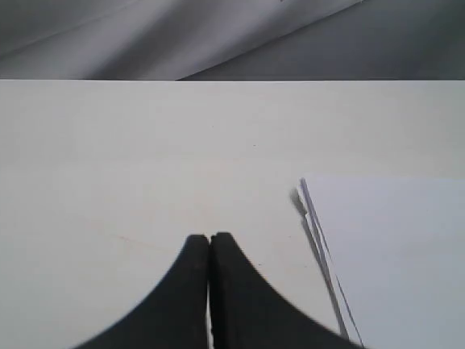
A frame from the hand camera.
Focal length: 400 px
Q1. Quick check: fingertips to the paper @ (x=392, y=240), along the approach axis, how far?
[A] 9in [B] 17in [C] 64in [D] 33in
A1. [A] 9in

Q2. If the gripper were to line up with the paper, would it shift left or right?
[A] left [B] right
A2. [B] right

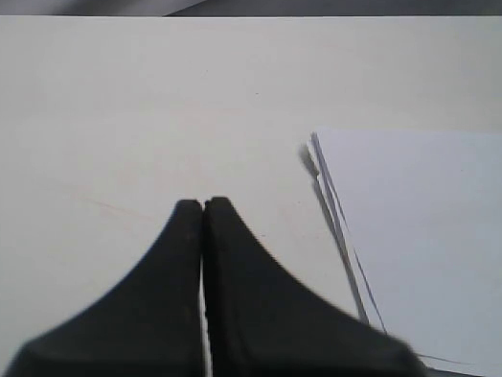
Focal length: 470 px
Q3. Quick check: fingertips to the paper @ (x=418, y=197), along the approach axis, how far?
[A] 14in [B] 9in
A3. [B] 9in

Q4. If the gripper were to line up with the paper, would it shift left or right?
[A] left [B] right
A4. [B] right

